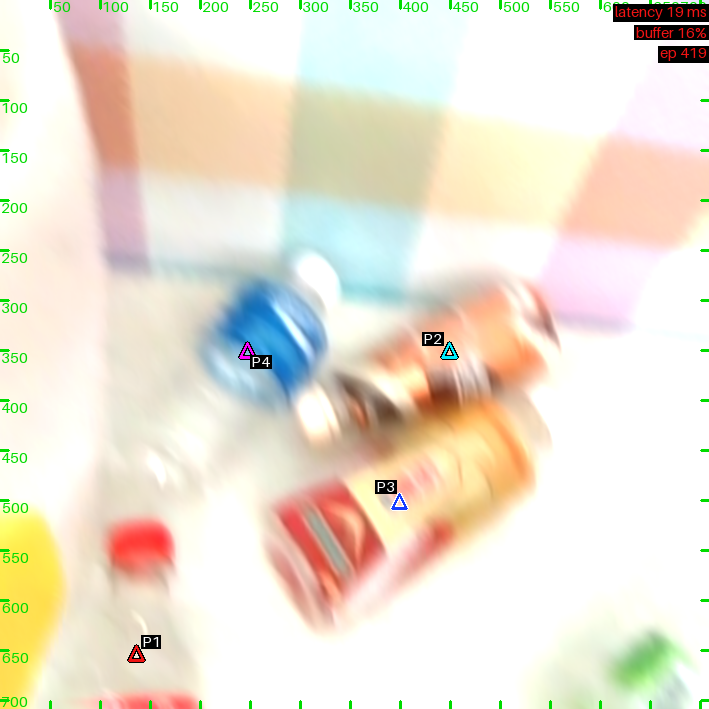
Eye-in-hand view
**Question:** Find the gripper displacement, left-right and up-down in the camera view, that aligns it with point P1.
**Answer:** The move is 13.9 cm to the left and 24.2 cm down.

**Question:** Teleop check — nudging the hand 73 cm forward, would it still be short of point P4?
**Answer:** No

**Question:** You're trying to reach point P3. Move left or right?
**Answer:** For point P3, it's left.

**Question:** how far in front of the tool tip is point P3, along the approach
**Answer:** 23.5 cm more.

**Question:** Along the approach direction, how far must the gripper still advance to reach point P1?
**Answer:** Estimated 16.8 cm.

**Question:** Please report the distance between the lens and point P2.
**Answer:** Close to 47.4 cm.

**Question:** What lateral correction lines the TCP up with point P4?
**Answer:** I'd say 11.0 cm to the left.

